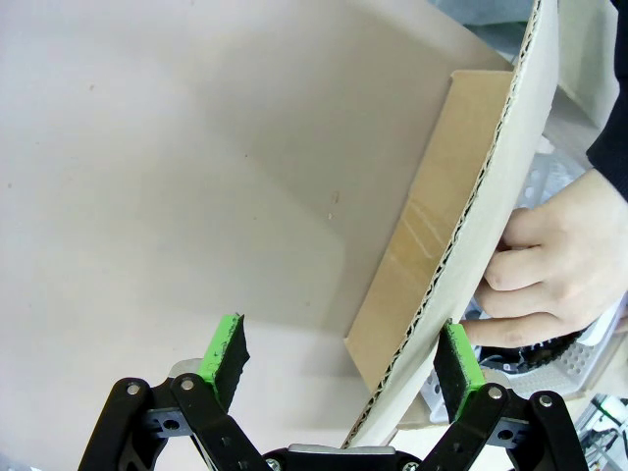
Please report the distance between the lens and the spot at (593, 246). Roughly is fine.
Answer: 6 inches
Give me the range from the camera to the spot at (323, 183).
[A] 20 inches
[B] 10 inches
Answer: [B] 10 inches
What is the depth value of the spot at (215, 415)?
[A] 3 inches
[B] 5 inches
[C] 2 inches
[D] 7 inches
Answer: [A] 3 inches
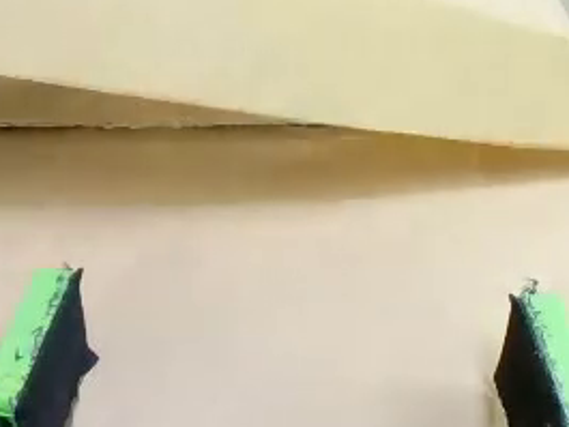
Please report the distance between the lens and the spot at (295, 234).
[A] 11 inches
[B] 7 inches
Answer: [B] 7 inches
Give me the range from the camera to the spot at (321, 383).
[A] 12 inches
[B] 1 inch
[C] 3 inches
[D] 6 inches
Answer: [D] 6 inches
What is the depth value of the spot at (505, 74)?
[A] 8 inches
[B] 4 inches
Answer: [A] 8 inches
